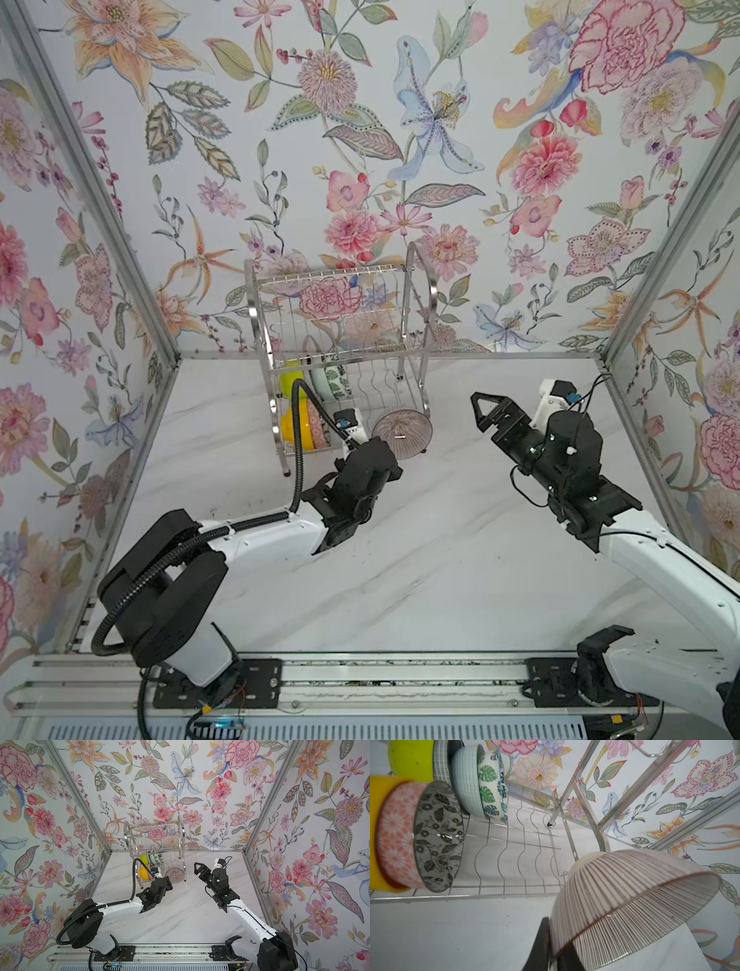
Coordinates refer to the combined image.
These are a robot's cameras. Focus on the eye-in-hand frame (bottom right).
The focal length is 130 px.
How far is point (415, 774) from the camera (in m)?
0.16
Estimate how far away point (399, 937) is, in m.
0.16
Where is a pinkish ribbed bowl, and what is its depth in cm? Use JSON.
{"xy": [630, 896], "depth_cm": 5.1}
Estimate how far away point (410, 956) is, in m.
0.16
